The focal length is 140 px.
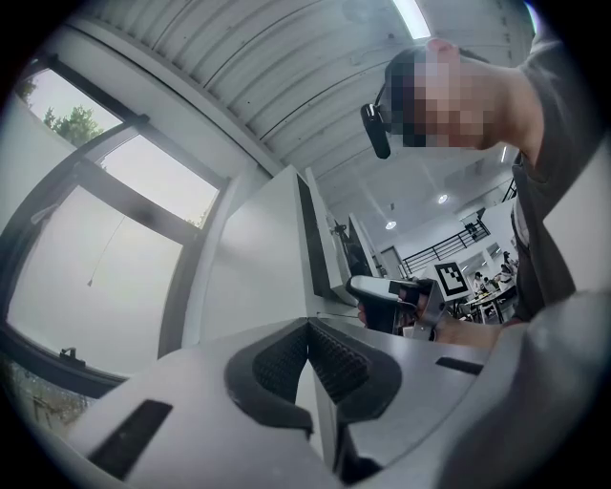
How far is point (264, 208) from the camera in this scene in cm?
43.2

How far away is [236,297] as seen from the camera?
0.317 m

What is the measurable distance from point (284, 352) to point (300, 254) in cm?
18.5

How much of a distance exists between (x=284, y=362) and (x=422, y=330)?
20.0 cm

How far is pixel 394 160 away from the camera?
145.4 centimetres

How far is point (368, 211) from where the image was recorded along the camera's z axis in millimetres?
1919

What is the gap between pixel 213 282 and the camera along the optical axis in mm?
444

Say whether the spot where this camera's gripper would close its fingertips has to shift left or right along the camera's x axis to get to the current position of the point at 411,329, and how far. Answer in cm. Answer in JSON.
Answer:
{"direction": "right", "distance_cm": 14.7}

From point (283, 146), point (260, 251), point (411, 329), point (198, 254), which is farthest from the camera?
point (283, 146)

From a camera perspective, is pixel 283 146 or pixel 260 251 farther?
pixel 283 146

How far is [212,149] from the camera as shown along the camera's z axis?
3.090 ft

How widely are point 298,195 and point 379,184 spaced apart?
71.96 inches

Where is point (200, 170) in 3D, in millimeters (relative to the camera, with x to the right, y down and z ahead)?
(-887, -648, 999)

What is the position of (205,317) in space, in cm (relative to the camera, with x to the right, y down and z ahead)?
(-31.6, 22.8, 38.3)

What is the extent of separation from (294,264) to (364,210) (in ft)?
6.381

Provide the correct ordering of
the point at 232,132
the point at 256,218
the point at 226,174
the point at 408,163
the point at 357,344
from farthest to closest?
the point at 408,163 → the point at 226,174 → the point at 232,132 → the point at 256,218 → the point at 357,344

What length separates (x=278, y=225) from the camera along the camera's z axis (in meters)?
0.337

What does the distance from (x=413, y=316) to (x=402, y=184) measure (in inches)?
86.47

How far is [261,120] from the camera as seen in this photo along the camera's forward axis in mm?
1054

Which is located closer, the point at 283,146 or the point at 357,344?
the point at 357,344

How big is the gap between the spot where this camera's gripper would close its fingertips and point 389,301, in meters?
0.143

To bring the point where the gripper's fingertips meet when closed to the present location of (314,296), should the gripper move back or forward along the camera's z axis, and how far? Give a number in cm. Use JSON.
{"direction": "forward", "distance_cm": 12.4}

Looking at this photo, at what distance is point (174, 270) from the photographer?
59.6 centimetres

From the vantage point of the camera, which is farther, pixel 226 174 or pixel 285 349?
pixel 226 174

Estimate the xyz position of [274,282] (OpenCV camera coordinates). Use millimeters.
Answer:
(-56, 67, 261)

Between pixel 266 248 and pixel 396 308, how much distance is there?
0.289 meters

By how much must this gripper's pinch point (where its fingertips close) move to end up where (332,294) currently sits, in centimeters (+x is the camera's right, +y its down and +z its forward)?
(5.1, 5.0, 18.6)
